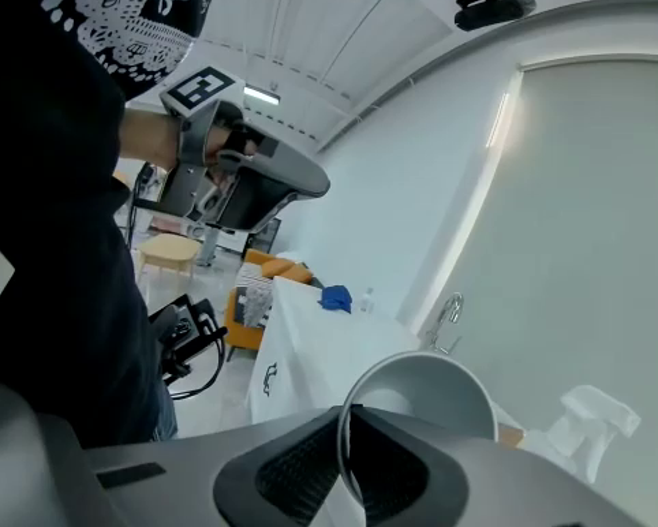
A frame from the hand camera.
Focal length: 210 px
Q: Need to know the nearer one: the surface at (x=283, y=279) or the cup located at (x=425, y=392).
A: The cup located at (x=425, y=392)
Q: What depth does the camera see the surface at (x=403, y=175) at? Roughly is fine.
A: 123 cm
Q: Identify the one closer to the camera: the surface at (x=328, y=215) or the surface at (x=429, y=314).
A: The surface at (x=429, y=314)
